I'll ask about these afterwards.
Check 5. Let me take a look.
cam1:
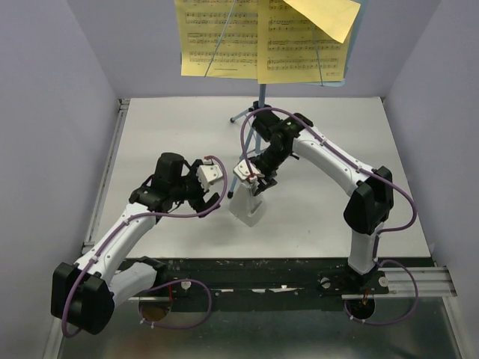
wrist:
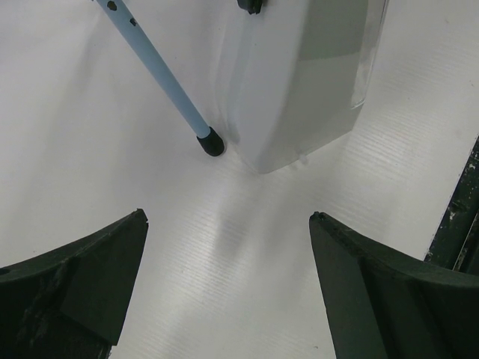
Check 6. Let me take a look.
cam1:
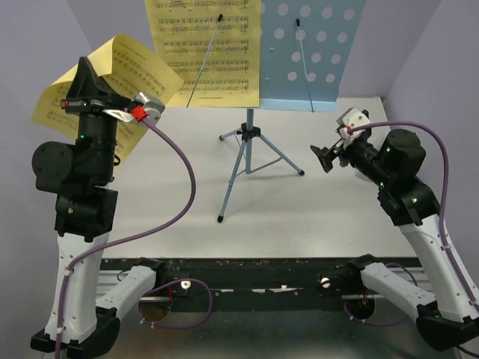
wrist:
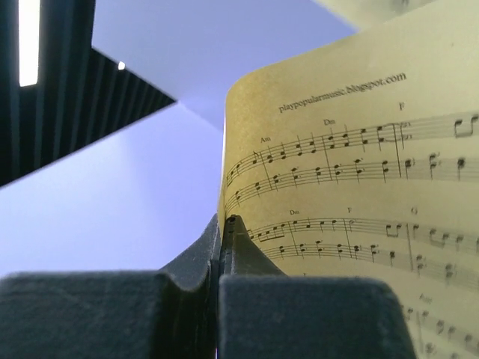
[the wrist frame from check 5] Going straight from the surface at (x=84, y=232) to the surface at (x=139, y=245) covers 18.6 cm.
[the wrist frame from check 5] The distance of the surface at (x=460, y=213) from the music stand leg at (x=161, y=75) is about 28.9 cm.
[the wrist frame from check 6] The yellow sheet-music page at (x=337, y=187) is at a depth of 16.0 cm.
